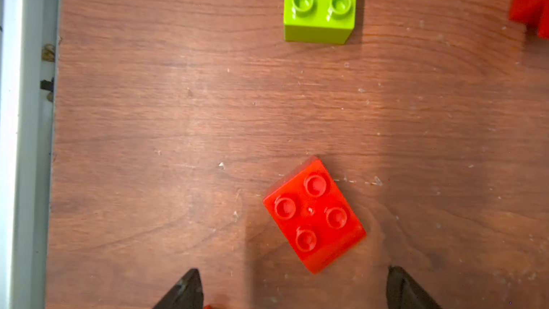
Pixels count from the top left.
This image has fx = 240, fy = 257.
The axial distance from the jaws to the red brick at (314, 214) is 0.8 in.
